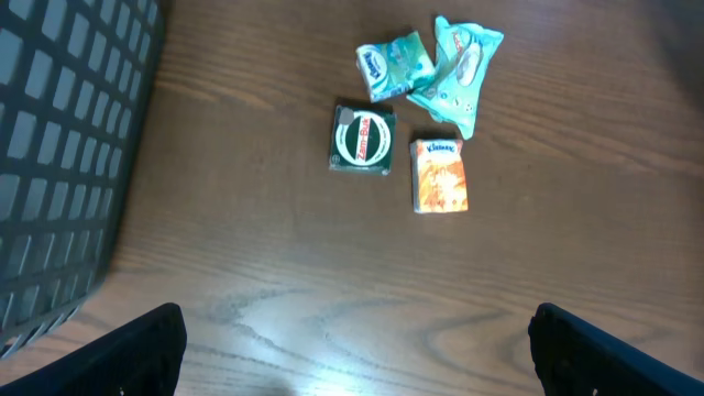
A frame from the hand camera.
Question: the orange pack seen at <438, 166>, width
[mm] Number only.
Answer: 51

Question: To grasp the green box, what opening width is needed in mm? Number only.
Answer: 60

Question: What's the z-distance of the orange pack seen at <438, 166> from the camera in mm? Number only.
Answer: 357

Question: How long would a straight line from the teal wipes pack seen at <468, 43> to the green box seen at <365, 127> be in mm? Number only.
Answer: 136

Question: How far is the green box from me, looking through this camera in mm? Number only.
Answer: 362

